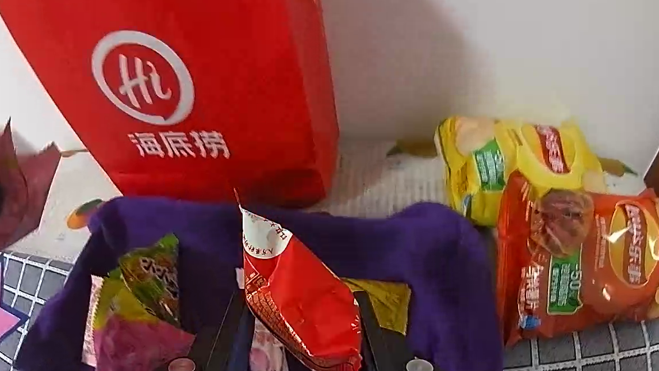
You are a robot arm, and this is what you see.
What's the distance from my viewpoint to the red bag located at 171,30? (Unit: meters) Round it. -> 0.18 meters
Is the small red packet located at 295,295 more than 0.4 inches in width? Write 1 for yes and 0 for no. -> 1
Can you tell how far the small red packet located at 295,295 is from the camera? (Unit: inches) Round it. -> 4 inches
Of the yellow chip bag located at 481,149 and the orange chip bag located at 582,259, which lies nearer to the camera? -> The orange chip bag
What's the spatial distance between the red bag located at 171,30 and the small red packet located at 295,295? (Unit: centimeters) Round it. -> 17 centimeters
